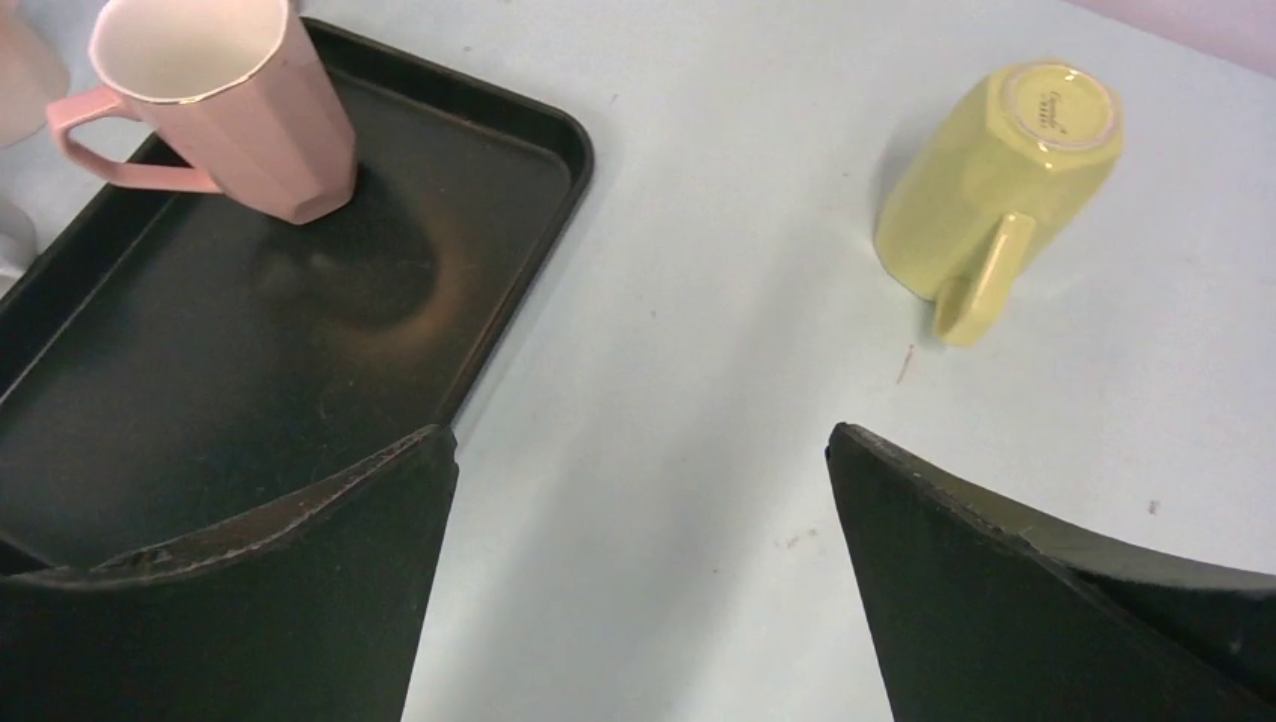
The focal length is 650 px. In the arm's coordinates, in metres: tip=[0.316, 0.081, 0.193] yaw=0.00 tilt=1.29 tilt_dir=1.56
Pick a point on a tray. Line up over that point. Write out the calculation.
Tray: at (236, 345)
Going straight down, the gripper lands at: (635, 543)
Gap right in the picture ≈ -0.215 m
Gap up in the picture ≈ 0.103 m
Picture right, in the arm's axes = (cos(yaw), sin(yaw)) = (cos(0.00), sin(0.00)) = (1.000, 0.000)
Picture up, in the arm's axes = (-sin(yaw), cos(yaw)) = (0.000, 1.000)
Move = gap right × picture right + gap up × picture up = -0.215 × (1.000, 0.000) + 0.103 × (0.000, 1.000) = (-0.215, 0.103) m
Target = tip + move = (0.316, 0.081) + (-0.215, 0.103) = (0.101, 0.184) m
Distance to move = √((-0.215)² + 0.103²) = 0.238 m
Lined up before the move (within 0.02 m)? 0.238 ≥ 0.02, so no
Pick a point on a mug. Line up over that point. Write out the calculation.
Mug: at (209, 68)
Going straight down, the gripper lands at: (635, 543)
Gap right in the picture ≈ -0.208 m
Gap up in the picture ≈ 0.211 m
Picture right, in the arm's axes = (cos(yaw), sin(yaw)) = (cos(0.00), sin(0.00)) = (1.000, 0.000)
Picture up, in the arm's axes = (-sin(yaw), cos(yaw)) = (0.000, 1.000)
Move = gap right × picture right + gap up × picture up = -0.208 × (1.000, 0.000) + 0.211 × (0.000, 1.000) = (-0.208, 0.211) m
Target = tip + move = (0.316, 0.081) + (-0.208, 0.211) = (0.108, 0.292) m
Distance to move = √((-0.208)² + 0.211²) = 0.296 m
Lined up before the move (within 0.02 m)? 0.296 ≥ 0.02, so no
